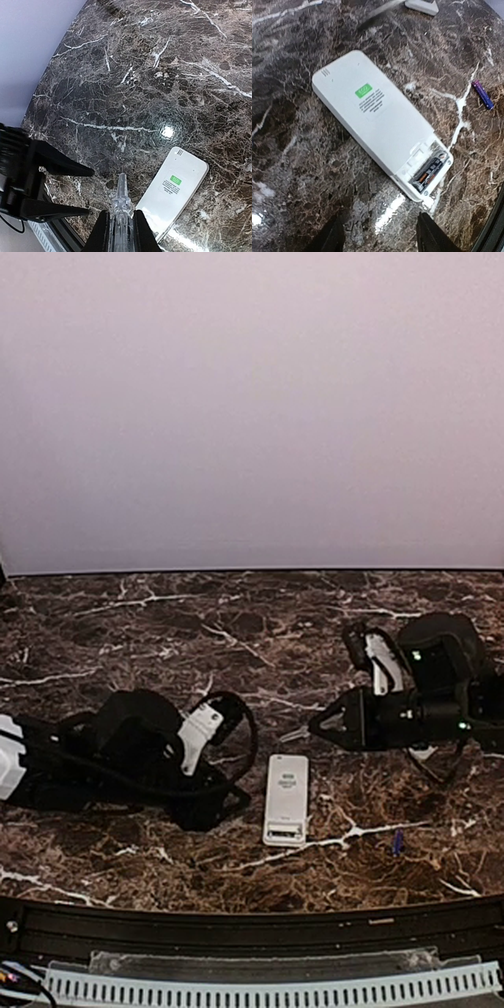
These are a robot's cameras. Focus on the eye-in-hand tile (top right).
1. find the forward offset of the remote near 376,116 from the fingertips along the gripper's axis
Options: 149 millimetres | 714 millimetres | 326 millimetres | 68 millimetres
68 millimetres
